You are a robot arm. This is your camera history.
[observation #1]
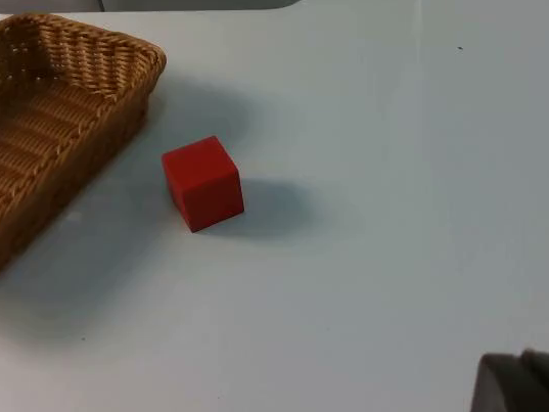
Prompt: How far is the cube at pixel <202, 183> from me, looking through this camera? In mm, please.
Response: 479 millimetres

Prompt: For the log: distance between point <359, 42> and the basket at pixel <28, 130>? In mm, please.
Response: 356 millimetres

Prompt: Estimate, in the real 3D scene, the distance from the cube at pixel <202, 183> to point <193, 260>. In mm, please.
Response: 63 millimetres

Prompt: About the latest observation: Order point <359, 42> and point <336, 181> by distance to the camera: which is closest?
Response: Point <336, 181>

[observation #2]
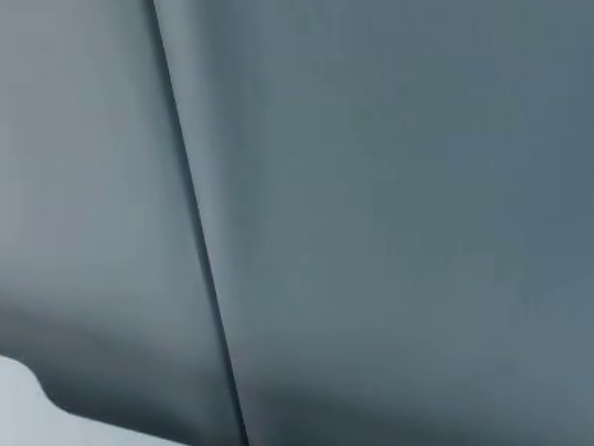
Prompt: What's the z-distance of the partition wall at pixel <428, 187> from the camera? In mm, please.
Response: 460 millimetres

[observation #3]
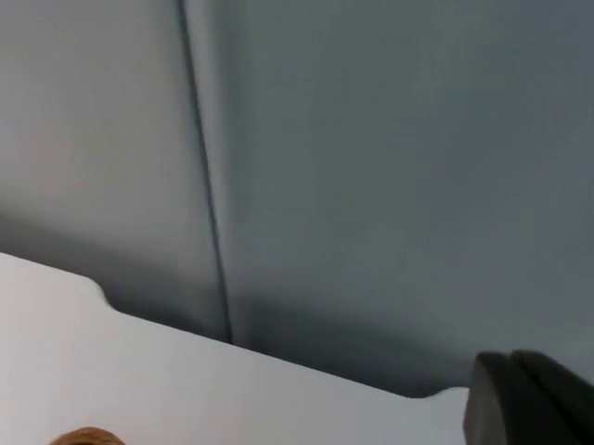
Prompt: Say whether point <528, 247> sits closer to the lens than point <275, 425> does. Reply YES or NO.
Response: YES

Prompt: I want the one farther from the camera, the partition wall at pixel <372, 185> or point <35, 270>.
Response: Point <35, 270>

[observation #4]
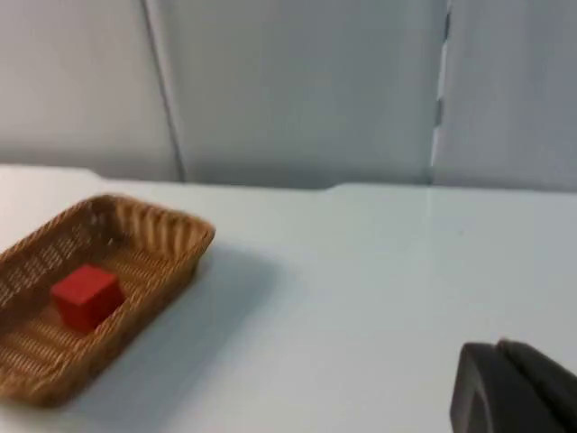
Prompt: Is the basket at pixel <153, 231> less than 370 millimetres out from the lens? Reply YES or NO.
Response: NO

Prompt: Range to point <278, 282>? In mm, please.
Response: 671 millimetres

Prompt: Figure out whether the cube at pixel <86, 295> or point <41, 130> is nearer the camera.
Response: The cube at pixel <86, 295>

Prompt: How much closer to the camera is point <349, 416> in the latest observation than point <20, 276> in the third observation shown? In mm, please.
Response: 142 millimetres

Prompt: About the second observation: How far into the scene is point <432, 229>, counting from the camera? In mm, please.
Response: 479 millimetres

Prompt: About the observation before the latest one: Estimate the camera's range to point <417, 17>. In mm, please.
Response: 347 millimetres

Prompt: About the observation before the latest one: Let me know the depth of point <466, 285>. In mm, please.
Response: 502 millimetres

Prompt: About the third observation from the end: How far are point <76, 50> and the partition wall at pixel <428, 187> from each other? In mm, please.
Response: 191 millimetres

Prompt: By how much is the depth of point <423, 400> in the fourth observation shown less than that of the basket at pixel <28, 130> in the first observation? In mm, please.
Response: 87 millimetres

